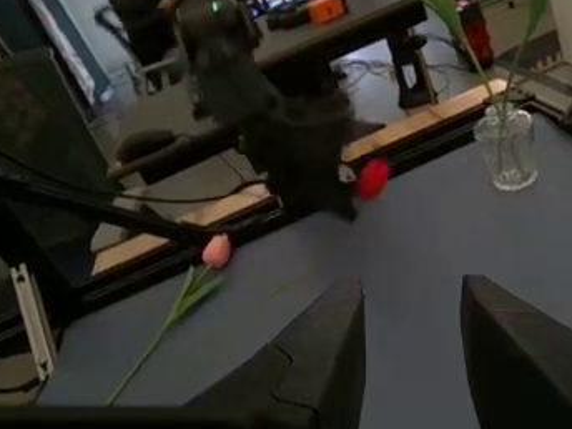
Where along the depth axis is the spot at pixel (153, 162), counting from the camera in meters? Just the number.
1.102
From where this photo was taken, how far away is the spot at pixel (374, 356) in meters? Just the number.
0.499
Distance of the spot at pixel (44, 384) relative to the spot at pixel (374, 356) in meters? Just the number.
0.419
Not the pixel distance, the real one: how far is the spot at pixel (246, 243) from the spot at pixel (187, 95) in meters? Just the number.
0.710
